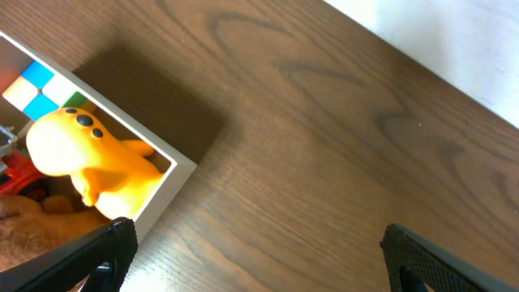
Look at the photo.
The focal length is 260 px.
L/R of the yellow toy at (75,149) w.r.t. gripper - Left
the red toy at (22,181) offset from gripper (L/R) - Left: 227 mm
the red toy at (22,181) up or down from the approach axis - Down
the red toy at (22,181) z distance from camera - 251 mm
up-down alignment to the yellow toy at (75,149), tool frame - Down: 26 mm
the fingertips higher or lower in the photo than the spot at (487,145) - Lower
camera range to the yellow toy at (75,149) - 226 mm
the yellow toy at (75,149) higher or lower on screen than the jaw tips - Higher
